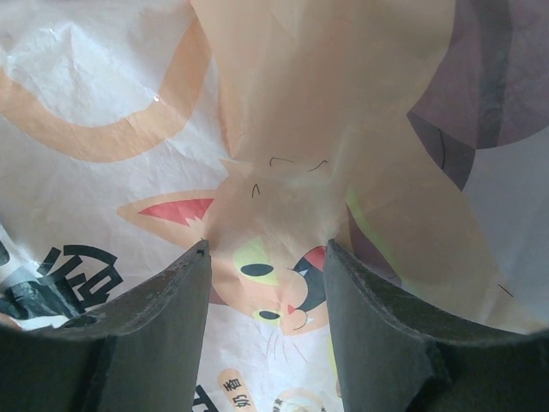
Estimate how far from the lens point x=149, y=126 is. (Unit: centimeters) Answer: 11.8 centimeters
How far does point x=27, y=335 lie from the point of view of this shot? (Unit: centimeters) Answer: 4.1 centimeters
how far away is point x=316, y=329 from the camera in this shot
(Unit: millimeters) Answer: 157 millimeters
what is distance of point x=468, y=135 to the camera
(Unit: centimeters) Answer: 11.2 centimeters
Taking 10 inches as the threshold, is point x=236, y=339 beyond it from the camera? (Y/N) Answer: N
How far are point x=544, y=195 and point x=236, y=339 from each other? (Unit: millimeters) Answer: 130 millimeters
